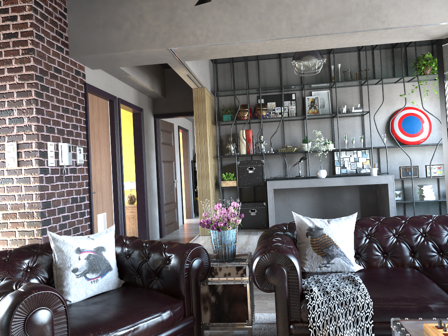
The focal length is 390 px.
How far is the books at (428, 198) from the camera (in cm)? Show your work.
Opposite edges: (419, 198), (435, 198)
Actual size ~ 29.2 cm
Apparent size = 435 - 419 = 16 px
Distance from the camera = focal length * actual size / apparent size = 390 * 29.2 / 16 = 711.8 cm
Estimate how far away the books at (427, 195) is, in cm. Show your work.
Opposite edges: (419, 195), (434, 195)
Actual size ~ 27.6 cm
Apparent size = 434 - 419 = 15 px
Distance from the camera = focal length * actual size / apparent size = 390 * 27.6 / 15 = 717.6 cm
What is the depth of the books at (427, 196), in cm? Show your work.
Opposite edges: (418, 196), (435, 196)
Actual size ~ 28.7 cm
Apparent size = 435 - 418 = 17 px
Distance from the camera = focal length * actual size / apparent size = 390 * 28.7 / 17 = 658.4 cm
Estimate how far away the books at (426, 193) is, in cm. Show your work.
Opposite edges: (417, 193), (434, 193)
Actual size ~ 30.8 cm
Apparent size = 434 - 417 = 17 px
Distance from the camera = focal length * actual size / apparent size = 390 * 30.8 / 17 = 706.6 cm
